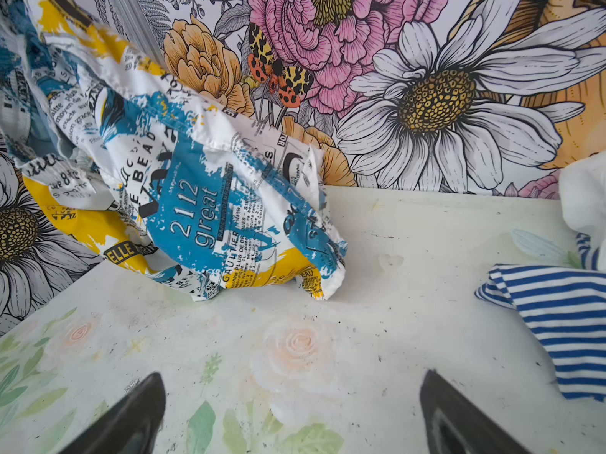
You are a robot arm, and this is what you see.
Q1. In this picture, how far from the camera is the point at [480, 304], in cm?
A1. Close to 27.9 centimetres.

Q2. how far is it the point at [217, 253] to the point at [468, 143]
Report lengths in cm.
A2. The distance is about 39.6 centimetres.

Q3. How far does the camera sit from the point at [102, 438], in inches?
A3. 2.4 inches.

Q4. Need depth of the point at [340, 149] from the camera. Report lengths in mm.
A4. 534 millimetres or so.

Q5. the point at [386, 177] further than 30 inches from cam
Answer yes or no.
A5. no

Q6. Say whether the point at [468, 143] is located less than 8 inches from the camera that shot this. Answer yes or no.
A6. no

